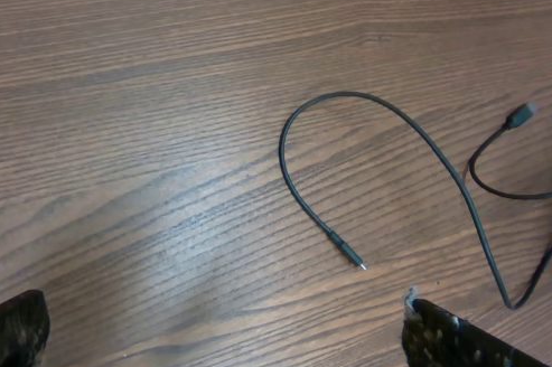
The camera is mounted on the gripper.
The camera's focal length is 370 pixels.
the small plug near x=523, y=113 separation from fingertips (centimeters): 43.5
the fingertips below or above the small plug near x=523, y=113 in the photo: below
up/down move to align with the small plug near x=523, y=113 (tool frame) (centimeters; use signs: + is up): -2.7
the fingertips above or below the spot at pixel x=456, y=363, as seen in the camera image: above
